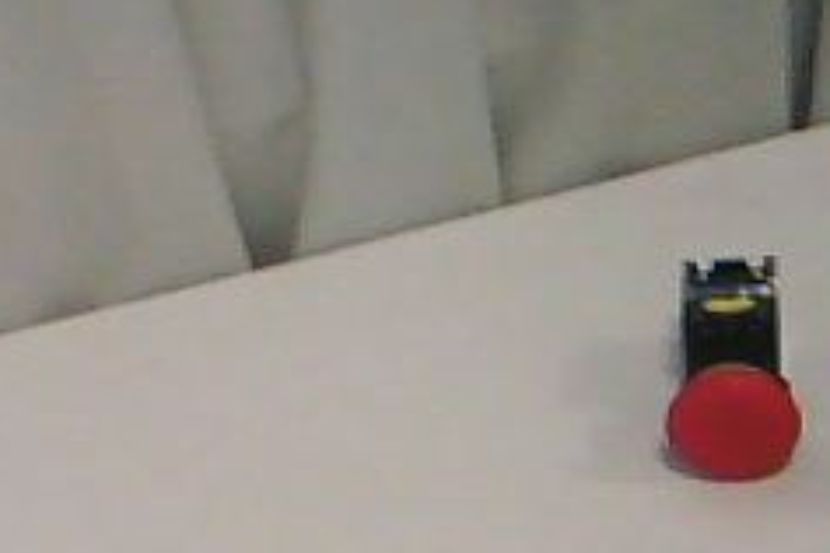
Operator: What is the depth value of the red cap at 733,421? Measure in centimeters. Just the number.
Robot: 50.0
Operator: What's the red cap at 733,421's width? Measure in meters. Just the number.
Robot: 0.037
